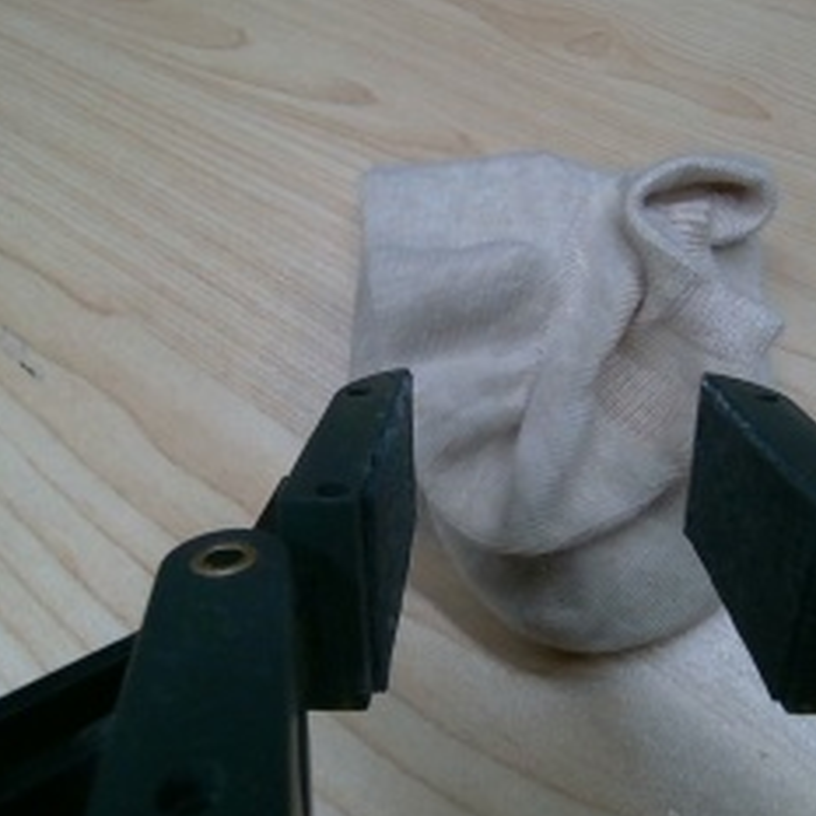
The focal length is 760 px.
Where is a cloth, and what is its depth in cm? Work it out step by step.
Location: (558, 295)
Opposite edges: (565, 162), (565, 646)
Size in pixels = 646 − 162 = 484 px
Physical size ≈ 9.0 cm
Distance = focal length × physical size ÷ size in pixels = 760 × 9.0 ÷ 484 = 14.1 cm
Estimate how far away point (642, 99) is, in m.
0.214
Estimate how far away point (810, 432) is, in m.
0.088
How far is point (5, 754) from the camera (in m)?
0.063
